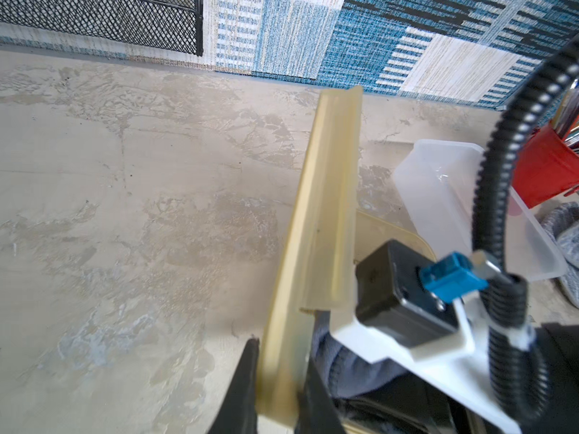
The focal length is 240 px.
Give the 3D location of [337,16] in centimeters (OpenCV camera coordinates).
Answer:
(7.8, -31.1, 39.6)

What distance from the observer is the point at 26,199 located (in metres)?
0.218

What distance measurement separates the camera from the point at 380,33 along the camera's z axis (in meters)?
0.436

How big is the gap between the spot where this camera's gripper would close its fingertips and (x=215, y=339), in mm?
142

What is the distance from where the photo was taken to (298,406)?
73 millimetres

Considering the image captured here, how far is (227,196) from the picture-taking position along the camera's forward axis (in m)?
0.284

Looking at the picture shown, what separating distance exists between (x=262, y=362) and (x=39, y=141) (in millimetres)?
335

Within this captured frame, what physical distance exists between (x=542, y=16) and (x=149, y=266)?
788mm

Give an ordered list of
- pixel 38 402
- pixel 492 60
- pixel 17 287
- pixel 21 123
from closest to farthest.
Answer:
pixel 38 402, pixel 17 287, pixel 21 123, pixel 492 60

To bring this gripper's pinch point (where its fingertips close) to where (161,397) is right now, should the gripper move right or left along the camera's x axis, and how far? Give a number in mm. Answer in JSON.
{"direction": "left", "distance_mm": 93}

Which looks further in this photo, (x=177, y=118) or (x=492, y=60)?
(x=492, y=60)

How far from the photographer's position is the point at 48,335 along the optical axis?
0.180 metres

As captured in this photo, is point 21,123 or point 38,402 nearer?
point 38,402

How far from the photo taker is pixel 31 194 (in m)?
0.221

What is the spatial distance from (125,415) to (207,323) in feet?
0.254

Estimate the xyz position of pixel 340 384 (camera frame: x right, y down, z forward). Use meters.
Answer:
(0.033, 0.102, 0.164)

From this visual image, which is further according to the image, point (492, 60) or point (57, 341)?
point (492, 60)

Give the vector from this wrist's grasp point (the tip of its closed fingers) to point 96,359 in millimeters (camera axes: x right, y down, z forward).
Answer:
(-144, 55, 86)

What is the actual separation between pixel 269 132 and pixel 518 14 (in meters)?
0.537

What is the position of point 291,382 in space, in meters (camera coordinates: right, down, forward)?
(0.000, 0.046, 0.074)

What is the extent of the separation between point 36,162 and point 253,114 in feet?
0.855

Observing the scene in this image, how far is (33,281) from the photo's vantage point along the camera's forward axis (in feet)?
0.629

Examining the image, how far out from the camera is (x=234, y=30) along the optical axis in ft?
1.232

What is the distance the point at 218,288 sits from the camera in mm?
234

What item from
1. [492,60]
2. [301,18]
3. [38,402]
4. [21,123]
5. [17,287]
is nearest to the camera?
[38,402]

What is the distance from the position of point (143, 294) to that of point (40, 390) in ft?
0.270

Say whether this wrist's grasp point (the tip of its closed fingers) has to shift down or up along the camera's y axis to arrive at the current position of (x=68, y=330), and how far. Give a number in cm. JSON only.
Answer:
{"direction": "down", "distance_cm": 3.6}
